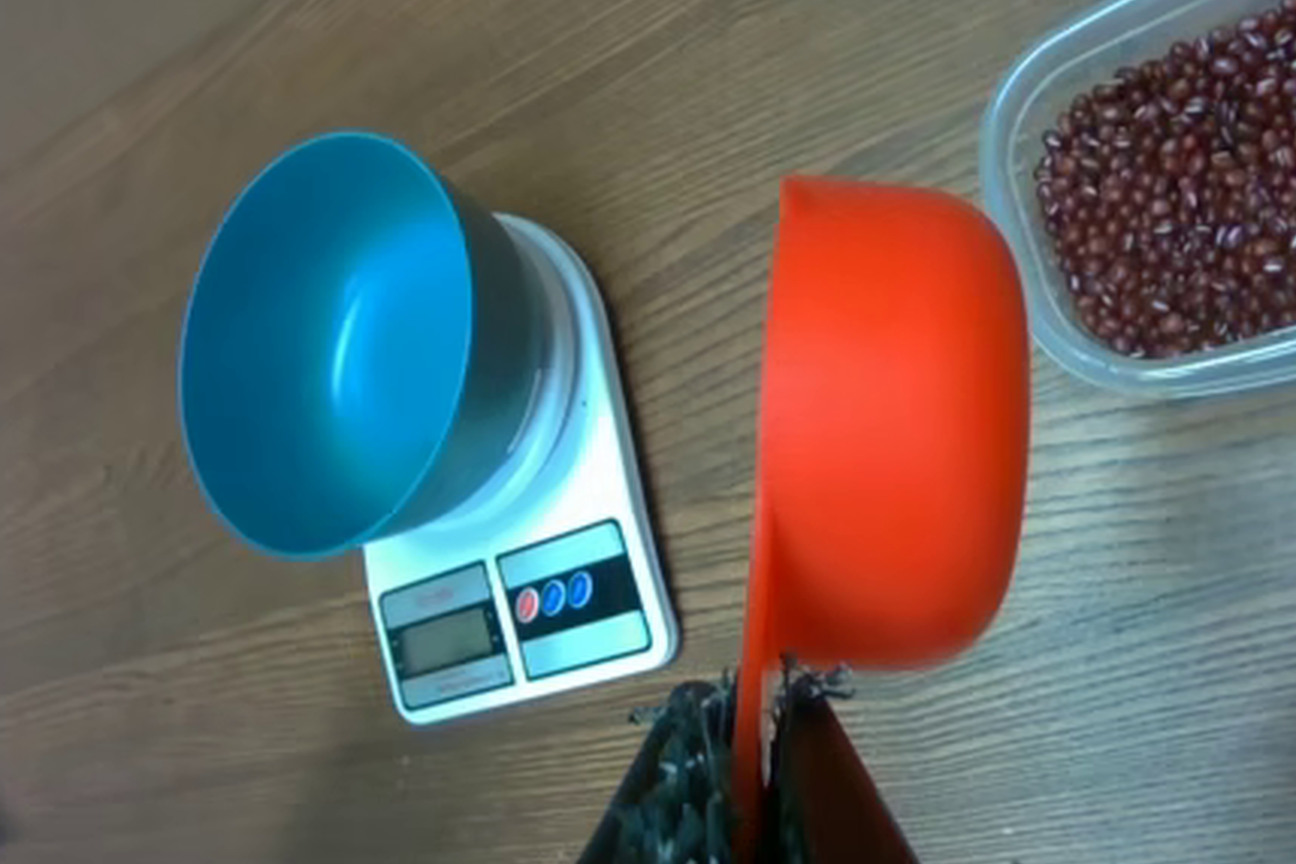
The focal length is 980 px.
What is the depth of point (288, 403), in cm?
43.8
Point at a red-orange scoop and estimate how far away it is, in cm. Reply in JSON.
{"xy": [889, 484], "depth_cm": 9.0}
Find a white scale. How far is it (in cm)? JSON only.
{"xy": [521, 605], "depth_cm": 42.0}
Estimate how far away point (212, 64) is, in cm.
60.9
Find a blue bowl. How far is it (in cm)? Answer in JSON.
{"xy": [361, 330], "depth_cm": 44.9}
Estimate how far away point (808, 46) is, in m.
0.41
